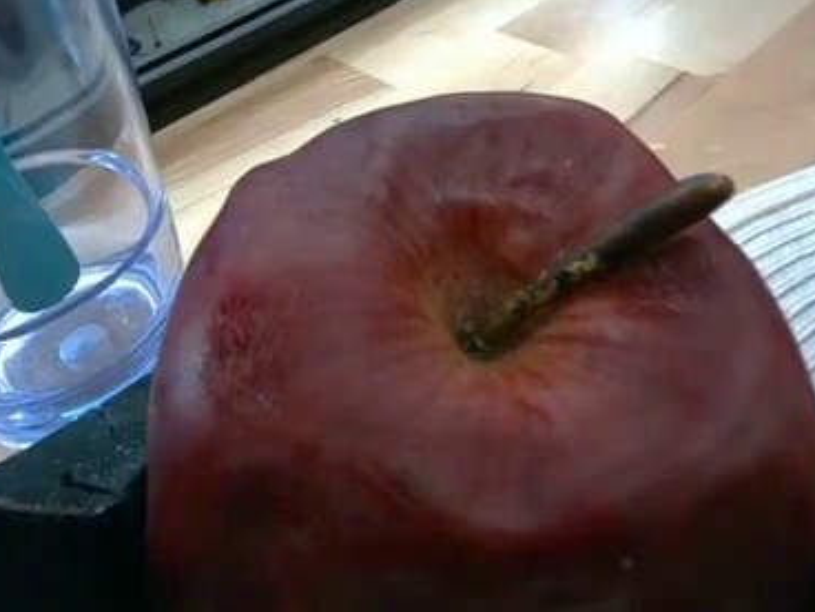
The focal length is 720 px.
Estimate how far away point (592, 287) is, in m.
0.066
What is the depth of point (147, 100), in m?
0.264
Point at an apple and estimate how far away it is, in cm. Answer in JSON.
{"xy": [486, 420], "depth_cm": 5.8}
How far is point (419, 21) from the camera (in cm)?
30.5
